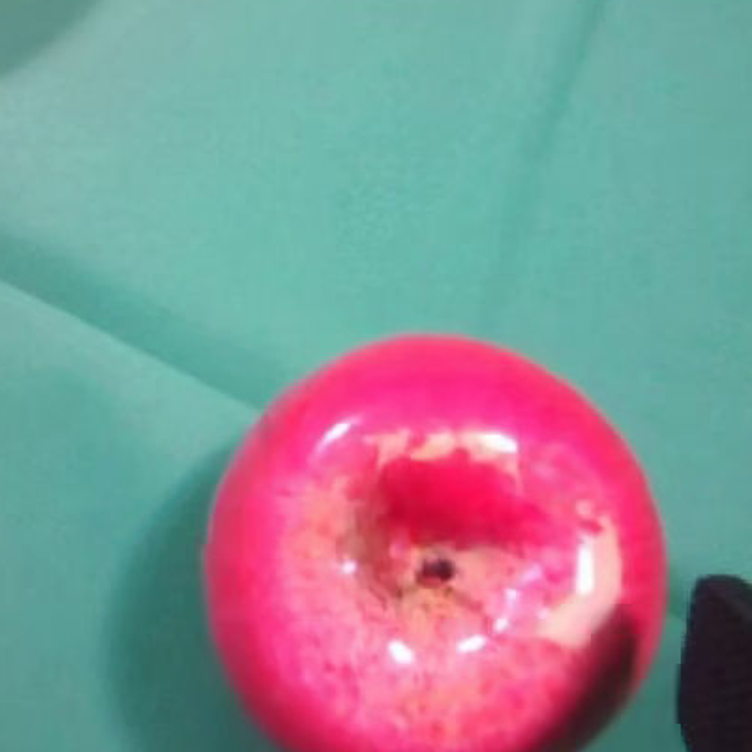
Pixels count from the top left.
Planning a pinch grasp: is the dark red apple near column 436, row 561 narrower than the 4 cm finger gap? no
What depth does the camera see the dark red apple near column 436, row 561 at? The dark red apple near column 436, row 561 lies at roughly 14.1 cm from the camera.
